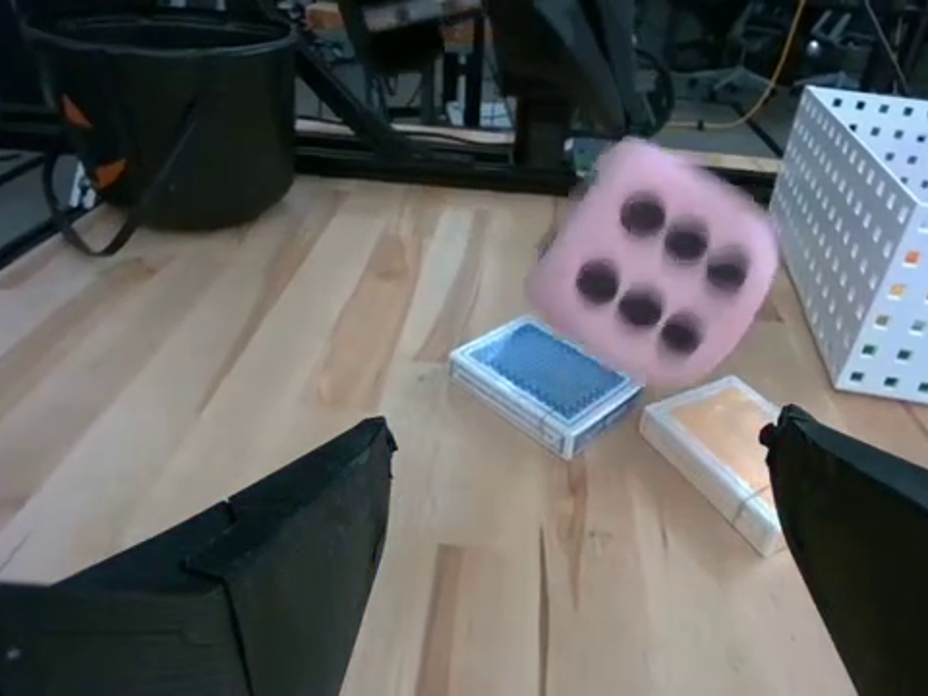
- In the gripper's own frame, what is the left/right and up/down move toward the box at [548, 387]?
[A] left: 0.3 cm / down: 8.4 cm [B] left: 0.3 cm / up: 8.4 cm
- [A] left: 0.3 cm / down: 8.4 cm
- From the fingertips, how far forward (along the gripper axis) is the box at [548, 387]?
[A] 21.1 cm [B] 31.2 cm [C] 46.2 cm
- [A] 21.1 cm
